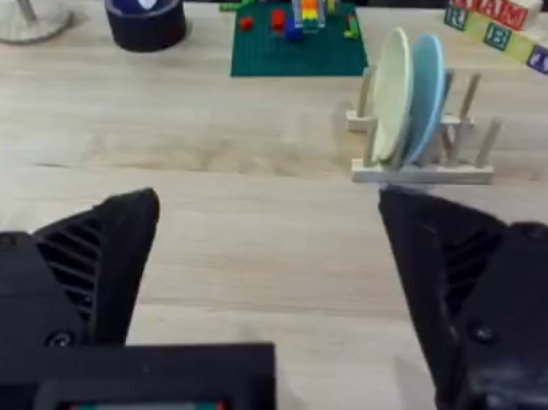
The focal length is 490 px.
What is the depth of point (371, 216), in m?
0.43
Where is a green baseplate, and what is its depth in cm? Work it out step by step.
Location: (327, 55)
Opposite edges: (233, 39), (361, 39)
Apparent span = 361 − 233 = 128 px
Actual span ≈ 15.8 cm
Distance from the camera = focal length × actual span / apparent span = 490 × 15.8 / 128 = 60.5 cm
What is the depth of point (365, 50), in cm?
59.8
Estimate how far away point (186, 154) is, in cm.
48.0
